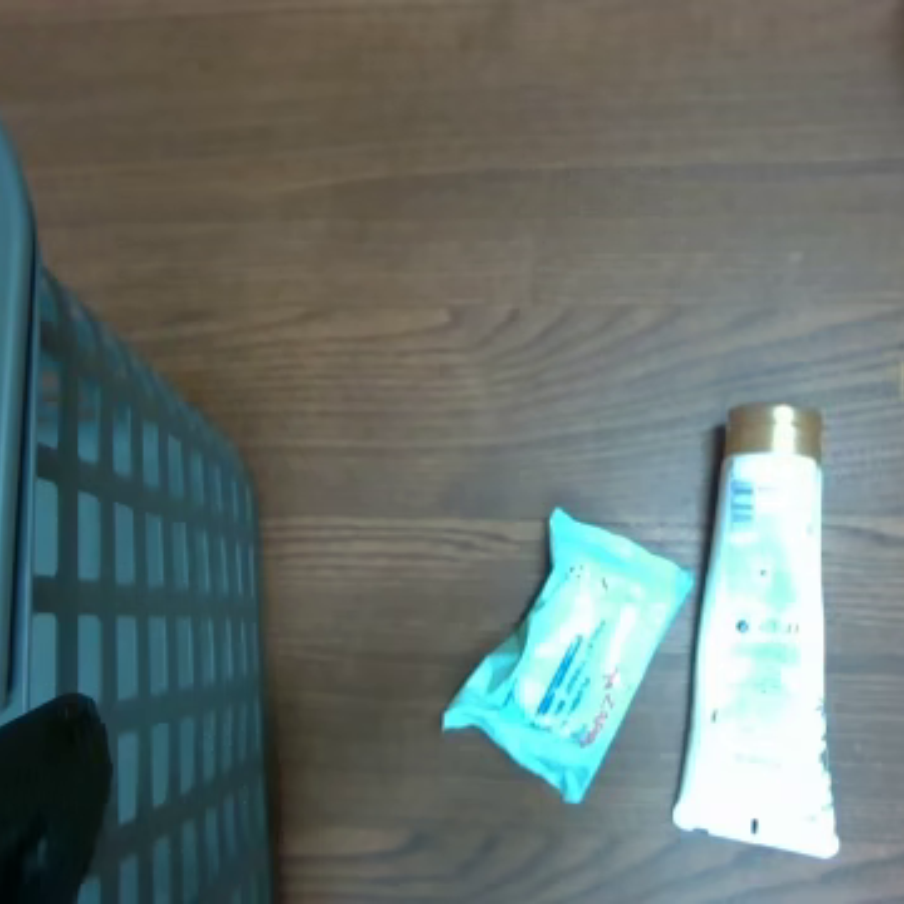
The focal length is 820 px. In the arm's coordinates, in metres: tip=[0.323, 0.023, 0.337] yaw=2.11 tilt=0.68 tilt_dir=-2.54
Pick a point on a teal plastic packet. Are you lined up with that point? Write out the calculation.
Teal plastic packet: pixel (546, 694)
Where the gripper would land if lowered vertically: (549, 665)
Offset right in the image ≈ -0.001 m
Offset up in the image ≈ -0.013 m
Image right, in the arm's axes = (cos(yaw), sin(yaw)) = (cos(2.11), sin(2.11)) = (-0.513, 0.858)
Image up, in the arm's axes = (-sin(yaw), cos(yaw)) = (-0.858, -0.513)
Move = offset right × image right + offset up × image up = -0.001 × (-0.513, 0.858) + (-0.013) × (-0.858, -0.513) = (0.012, 0.006) m
New position = tip + move = (0.323, 0.023) + (0.012, 0.006) = (0.335, 0.029) m
Distance to move = √(0.012² + 0.006²) = 0.013 m
Lined up (within 0.02 m)? 0.013 < 0.02, so yes
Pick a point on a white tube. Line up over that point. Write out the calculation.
White tube: pixel (757, 779)
Where the gripper would land if lowered vertically: (549, 665)
Offset right in the image ≈ 0.099 m
Offset up in the image ≈ -0.051 m
Image right, in the arm's axes = (cos(yaw), sin(yaw)) = (cos(2.11), sin(2.11)) = (-0.513, 0.858)
Image up, in the arm's axes = (-sin(yaw), cos(yaw)) = (-0.858, -0.513)
Move = offset right × image right + offset up × image up = 0.099 × (-0.513, 0.858) + (-0.051) × (-0.858, -0.513) = (-0.007, 0.111) m
New position = tip + move = (0.323, 0.023) + (-0.007, 0.111) = (0.316, 0.134) m
Distance to move = √((-0.007)² + 0.111²) = 0.111 m
Lined up before moving (within 0.02 m)? 0.111 ≥ 0.02, so no
